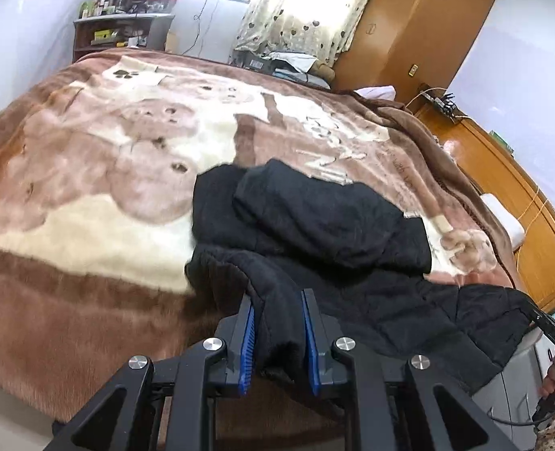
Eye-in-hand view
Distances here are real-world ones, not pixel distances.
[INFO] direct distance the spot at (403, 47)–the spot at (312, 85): 65.8 cm
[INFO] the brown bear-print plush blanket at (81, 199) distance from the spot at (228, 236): 29.1 cm
